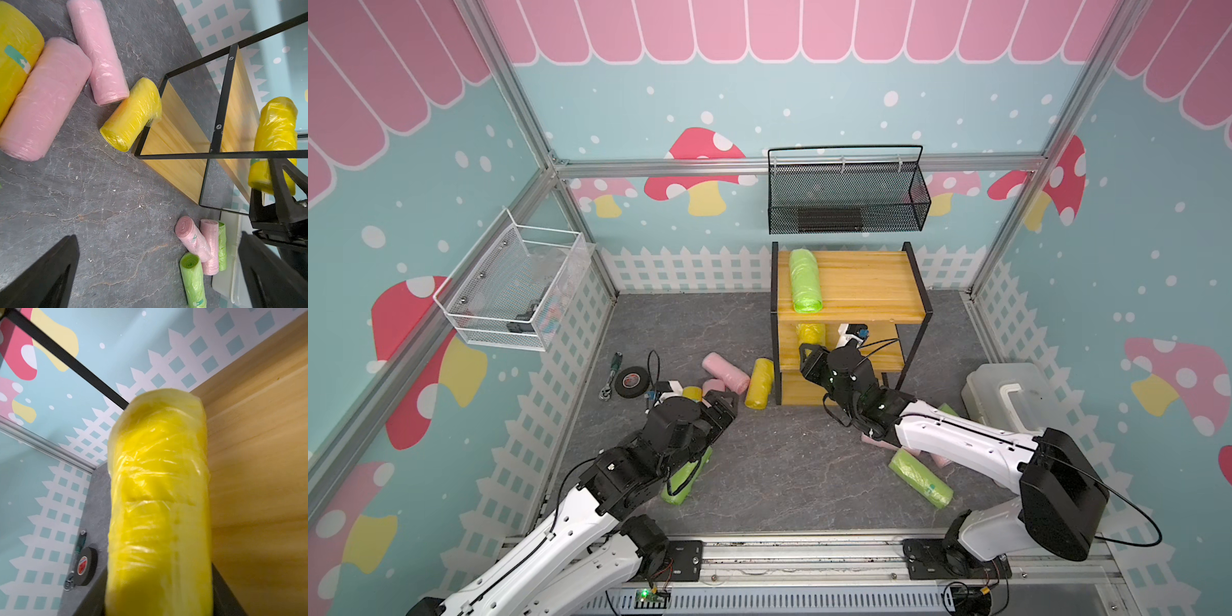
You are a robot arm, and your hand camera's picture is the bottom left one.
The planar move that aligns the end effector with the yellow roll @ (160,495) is 0.1 centimeters to the right and 4.3 centimeters up.
